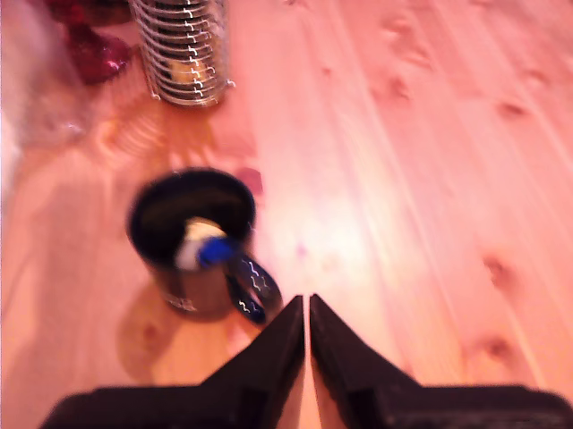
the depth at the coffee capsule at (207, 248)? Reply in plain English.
Around 12.1 inches.
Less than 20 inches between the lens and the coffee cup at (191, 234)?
Yes
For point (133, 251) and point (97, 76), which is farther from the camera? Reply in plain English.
Point (97, 76) lies farther out.
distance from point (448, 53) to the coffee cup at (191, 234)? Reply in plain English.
They're about 16.6 inches apart.
